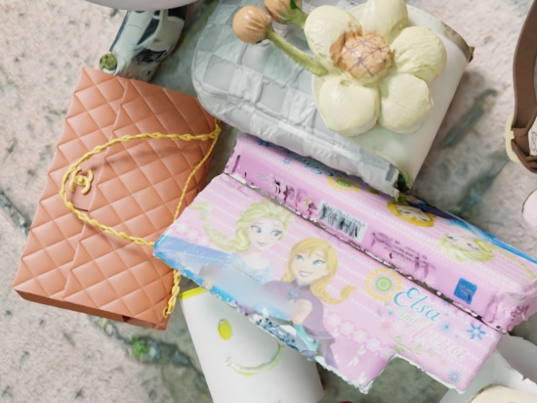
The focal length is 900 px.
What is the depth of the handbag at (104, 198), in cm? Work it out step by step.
Edges: (150, 84), (89, 314)
Actual size ≈ 17.4 cm
Size in the image = sqrt((150 - 89)^2 + (314 - 84)^2) = 238 px
Distance from the camera = focal length * actual size / size in the image = 900 * 17.4 / 238 = 65.8 cm
